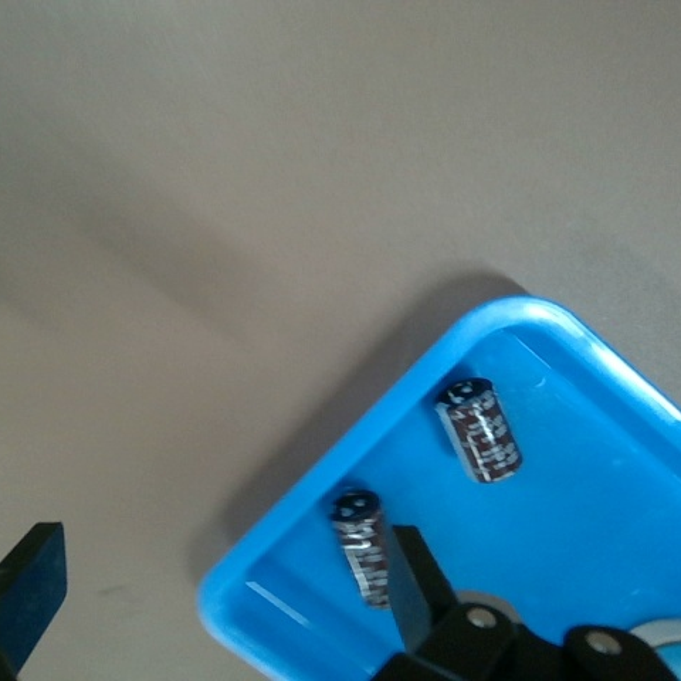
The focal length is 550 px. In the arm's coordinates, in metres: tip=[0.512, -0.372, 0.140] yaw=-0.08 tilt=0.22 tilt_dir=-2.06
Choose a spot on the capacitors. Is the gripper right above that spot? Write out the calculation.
Capacitors: at (362, 545)
Going straight down, the gripper lands at: (266, 383)
Gap right in the picture: about 0.053 m
Gap up in the picture: about -0.082 m
Picture right, in the arm's axes = (cos(yaw), sin(yaw)) = (cos(-0.08), sin(-0.08)) = (0.997, -0.080)
Picture up, in the arm's axes = (-sin(yaw), cos(yaw)) = (0.080, 0.997)
Move = gap right * picture right + gap up * picture up = 0.053 * (0.997, -0.080) + (-0.082) * (0.080, 0.997) = (0.046, -0.086) m
Goal = tip + move = (0.512, -0.372) + (0.046, -0.086) = (0.558, -0.458) m
Length of the move = sqrt(0.046^2 + (-0.086)^2) = 0.098 m
Lined up (within 0.02 m)? 0.098 >= 0.02, so no
